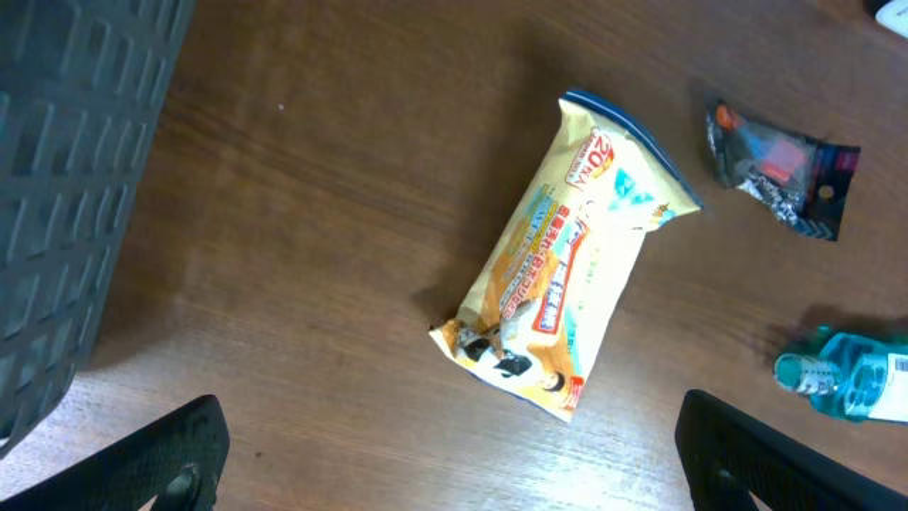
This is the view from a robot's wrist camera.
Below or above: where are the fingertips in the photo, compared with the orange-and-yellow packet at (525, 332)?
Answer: below
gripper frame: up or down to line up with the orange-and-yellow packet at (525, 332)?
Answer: down
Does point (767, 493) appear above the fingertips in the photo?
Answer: no
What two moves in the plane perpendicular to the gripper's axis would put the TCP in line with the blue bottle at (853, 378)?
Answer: 32.1 cm right, 17.8 cm down
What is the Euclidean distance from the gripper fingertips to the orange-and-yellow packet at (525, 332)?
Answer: 20.7 cm
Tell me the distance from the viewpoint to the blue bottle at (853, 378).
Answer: 36.8 cm
